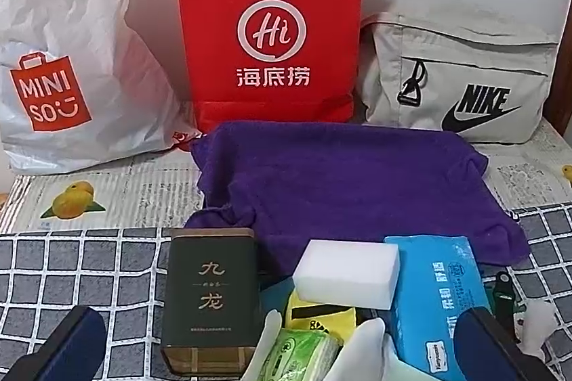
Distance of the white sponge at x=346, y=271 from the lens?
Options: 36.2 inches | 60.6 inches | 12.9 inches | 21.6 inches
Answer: 12.9 inches
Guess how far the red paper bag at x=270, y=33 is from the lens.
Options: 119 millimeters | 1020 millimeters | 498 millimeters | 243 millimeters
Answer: 498 millimeters
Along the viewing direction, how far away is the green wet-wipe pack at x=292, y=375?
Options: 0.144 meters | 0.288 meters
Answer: 0.288 meters
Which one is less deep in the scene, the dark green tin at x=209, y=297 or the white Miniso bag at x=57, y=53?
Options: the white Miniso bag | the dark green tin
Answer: the dark green tin
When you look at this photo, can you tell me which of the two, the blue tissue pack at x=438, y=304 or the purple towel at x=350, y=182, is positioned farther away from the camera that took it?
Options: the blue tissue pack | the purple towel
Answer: the purple towel
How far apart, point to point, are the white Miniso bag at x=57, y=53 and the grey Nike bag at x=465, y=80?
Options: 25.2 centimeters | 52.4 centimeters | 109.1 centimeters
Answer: 52.4 centimeters
